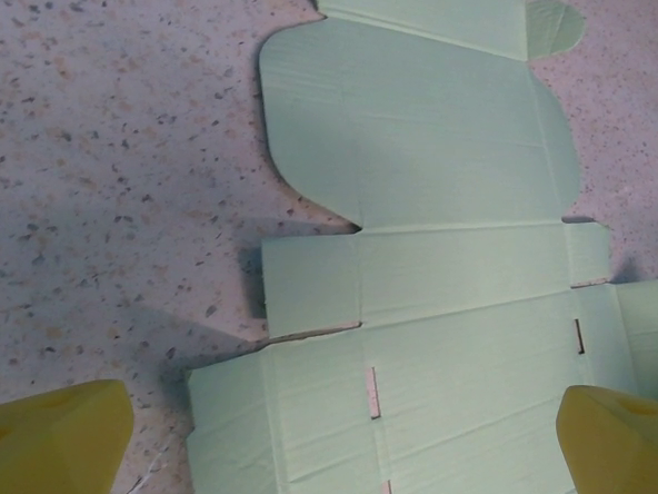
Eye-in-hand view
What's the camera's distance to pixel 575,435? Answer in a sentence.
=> The distance from the camera to pixel 575,435 is 8.7 cm.
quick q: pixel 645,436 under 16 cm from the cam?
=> Yes
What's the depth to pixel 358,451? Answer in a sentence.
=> The depth of pixel 358,451 is 16.9 cm.
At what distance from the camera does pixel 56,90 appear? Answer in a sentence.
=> Looking through the camera, pixel 56,90 is about 14.1 cm away.
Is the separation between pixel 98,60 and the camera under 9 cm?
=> No
